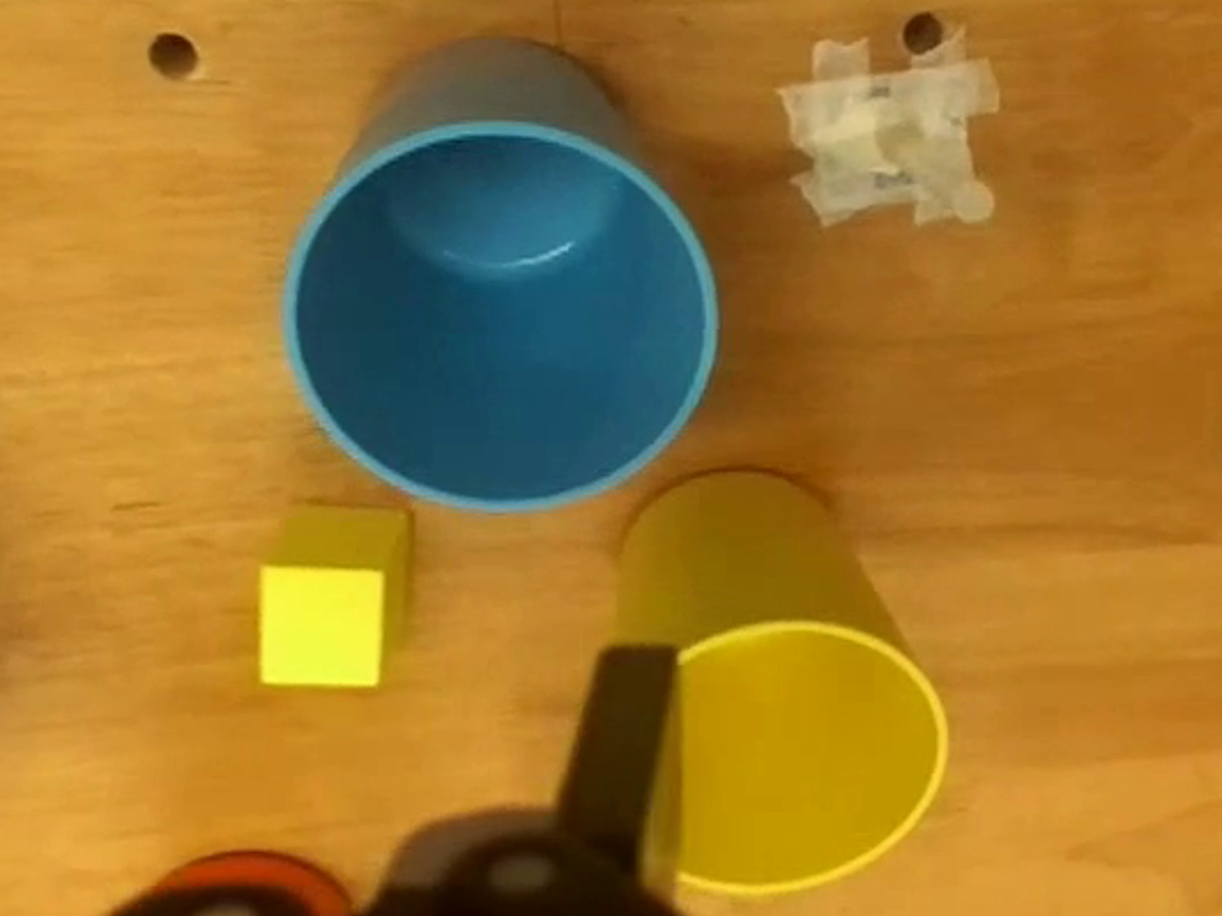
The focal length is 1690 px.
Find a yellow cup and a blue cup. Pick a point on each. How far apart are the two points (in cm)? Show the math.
Yellow cup: pixel (744, 588), depth ≈ 36.4 cm
Blue cup: pixel (498, 265), depth ≈ 38.5 cm
Difference across the image ≈ 9.2 cm
Depth difference = 38.5 - 36.4 = 2.1 cm
Straight-line distance = √(difference across the image² + depth difference²) = √(9.2² + 2.1²) = 9.4 cm
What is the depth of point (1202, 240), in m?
0.414
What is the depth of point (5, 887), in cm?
46.1
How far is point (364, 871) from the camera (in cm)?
47.9
